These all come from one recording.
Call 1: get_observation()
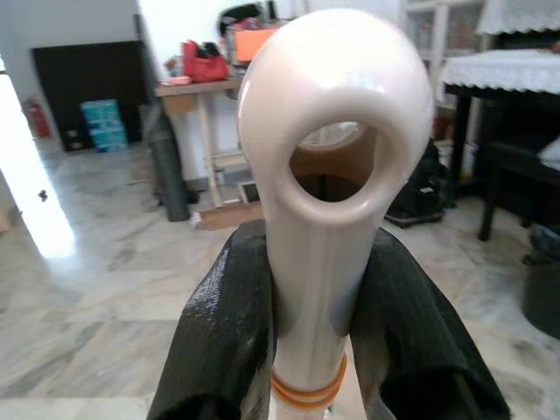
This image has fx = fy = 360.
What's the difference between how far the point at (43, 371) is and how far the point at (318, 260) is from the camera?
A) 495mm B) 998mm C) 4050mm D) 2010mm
B
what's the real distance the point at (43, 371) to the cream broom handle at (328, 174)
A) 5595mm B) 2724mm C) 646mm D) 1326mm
D
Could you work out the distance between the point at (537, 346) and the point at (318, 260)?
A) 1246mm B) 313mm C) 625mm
A
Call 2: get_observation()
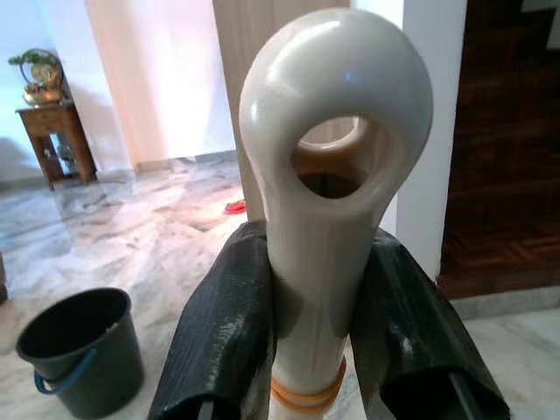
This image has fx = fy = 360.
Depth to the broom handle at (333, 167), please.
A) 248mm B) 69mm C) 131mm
B
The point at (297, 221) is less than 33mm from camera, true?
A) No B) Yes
A
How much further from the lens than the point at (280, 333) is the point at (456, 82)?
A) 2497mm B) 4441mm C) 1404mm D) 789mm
D
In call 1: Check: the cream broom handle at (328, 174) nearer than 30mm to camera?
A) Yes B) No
B
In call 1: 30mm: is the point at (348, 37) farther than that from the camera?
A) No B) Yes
B
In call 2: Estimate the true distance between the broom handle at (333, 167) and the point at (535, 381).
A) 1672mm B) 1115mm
B
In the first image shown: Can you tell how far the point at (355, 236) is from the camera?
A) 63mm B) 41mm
A
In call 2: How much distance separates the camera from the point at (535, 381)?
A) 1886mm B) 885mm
B
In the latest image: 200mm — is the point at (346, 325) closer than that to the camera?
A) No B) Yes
B
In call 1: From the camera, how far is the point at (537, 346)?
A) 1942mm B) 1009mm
B
